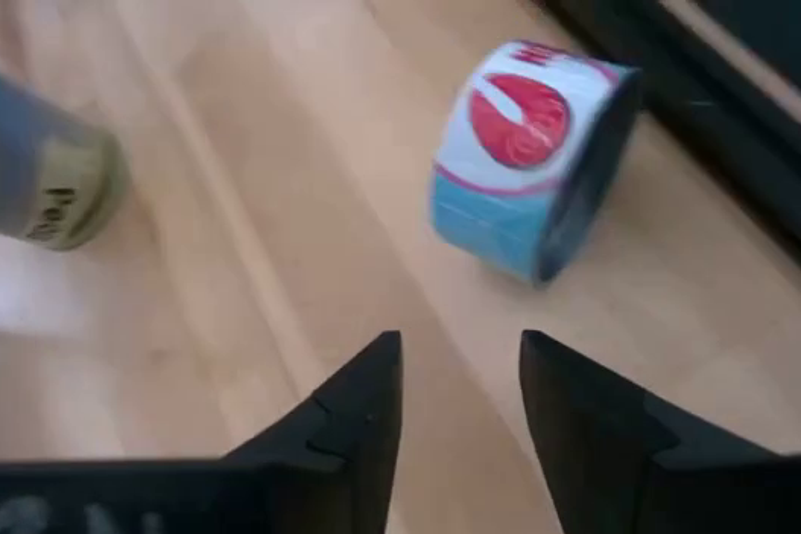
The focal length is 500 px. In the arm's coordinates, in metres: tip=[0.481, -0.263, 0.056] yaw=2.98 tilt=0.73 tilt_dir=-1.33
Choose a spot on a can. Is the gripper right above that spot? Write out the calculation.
Can: pixel (31, 165)
Where the gripper would land: (514, 381)
Error right in the picture ≈ -0.189 m
Error up in the picture ≈ 0.088 m
Picture right, in the arm's axes = (cos(yaw), sin(yaw)) = (cos(2.98), sin(2.98)) = (-0.987, 0.161)
Picture up, in the arm's axes = (-sin(yaw), cos(yaw)) = (-0.161, -0.987)
Move = error right × picture right + error up × picture up = -0.189 × (-0.987, 0.161) + 0.088 × (-0.161, -0.987) = (0.172, -0.117) m
Target = tip + move = (0.481, -0.263) + (0.172, -0.117) = (0.653, -0.380) m
Distance to move = √(0.172² + (-0.117)²) = 0.208 m
Lined up (within 0.02 m)? 0.208 ≥ 0.02, so no
